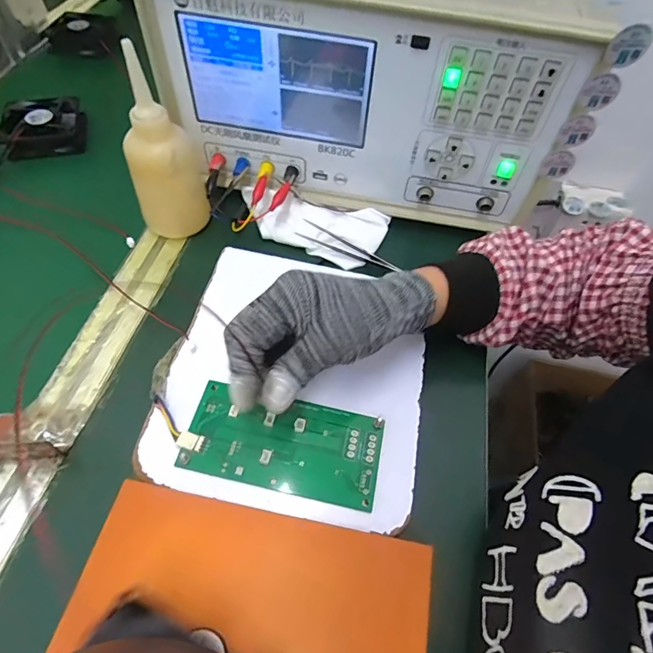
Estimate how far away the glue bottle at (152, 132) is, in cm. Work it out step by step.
Edges: (124, 37), (185, 239)
Real span ≈ 18.5 cm
Span in pixels = √((185 - 124)² + (239 - 37)²) = 211 px
Focal length ≈ 430 px
Depth = focal length × real span / span in pixels = 430 × 18.5 / 211 = 37.7 cm
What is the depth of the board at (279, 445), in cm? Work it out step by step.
Edges: (179, 435), (376, 479)
Real span ≈ 14.1 cm
Span in pixels = √((376 - 179)² + (479 - 435)²) = 202 px
Depth = focal length × real span / span in pixels = 430 × 14.1 / 202 = 30.0 cm
